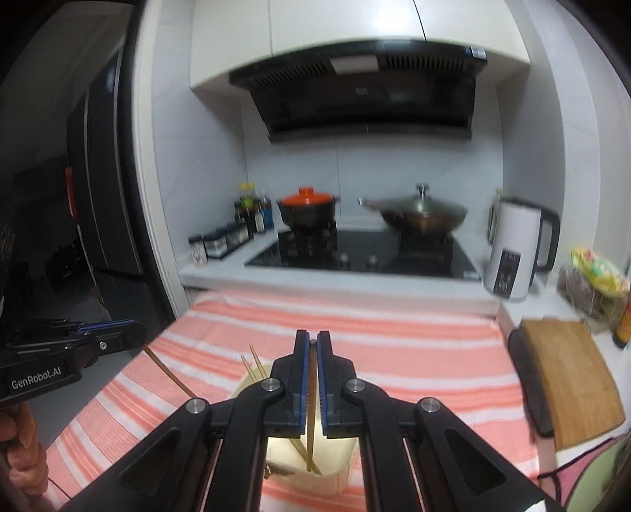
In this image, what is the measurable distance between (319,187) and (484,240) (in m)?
0.811

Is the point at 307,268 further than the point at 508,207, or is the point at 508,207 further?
the point at 307,268

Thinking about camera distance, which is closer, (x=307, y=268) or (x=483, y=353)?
(x=483, y=353)

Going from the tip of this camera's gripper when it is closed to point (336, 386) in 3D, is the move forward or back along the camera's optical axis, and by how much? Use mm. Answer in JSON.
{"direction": "back", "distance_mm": 50}

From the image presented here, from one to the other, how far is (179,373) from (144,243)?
52.1 centimetres

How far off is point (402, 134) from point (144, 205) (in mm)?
1055

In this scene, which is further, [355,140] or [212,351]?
[355,140]

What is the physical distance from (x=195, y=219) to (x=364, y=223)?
2.478 ft

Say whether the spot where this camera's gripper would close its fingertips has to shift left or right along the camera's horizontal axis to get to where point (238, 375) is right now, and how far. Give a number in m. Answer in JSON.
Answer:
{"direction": "left", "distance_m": 0.149}

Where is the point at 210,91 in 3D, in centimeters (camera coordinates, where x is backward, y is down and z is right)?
(-79.4, -81.0, -45.2)

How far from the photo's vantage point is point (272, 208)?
1.221 meters

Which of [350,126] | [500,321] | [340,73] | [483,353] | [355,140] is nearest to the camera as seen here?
[483,353]

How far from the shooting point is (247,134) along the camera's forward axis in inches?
43.04

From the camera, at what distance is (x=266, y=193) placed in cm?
118.7

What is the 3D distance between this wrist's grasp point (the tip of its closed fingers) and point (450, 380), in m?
0.393

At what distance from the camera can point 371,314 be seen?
58.1 cm

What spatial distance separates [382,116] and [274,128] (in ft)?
1.564

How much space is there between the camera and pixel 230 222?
3.541 ft

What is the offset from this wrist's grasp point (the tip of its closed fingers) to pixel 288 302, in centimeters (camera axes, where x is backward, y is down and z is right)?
(-52.3, 4.5, -6.3)

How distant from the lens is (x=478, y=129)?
0.741 metres

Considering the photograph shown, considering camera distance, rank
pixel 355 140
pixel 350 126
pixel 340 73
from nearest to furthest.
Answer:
pixel 340 73, pixel 350 126, pixel 355 140

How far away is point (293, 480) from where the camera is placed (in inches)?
7.96

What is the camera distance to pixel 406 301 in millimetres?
565

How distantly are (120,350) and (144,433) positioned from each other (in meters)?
0.355

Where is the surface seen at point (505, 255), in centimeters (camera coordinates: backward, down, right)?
(-45.0, -4.2, 47.4)

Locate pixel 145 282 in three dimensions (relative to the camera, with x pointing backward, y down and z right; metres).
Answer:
(-0.827, 0.042, -0.682)

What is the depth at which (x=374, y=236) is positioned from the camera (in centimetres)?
96.9
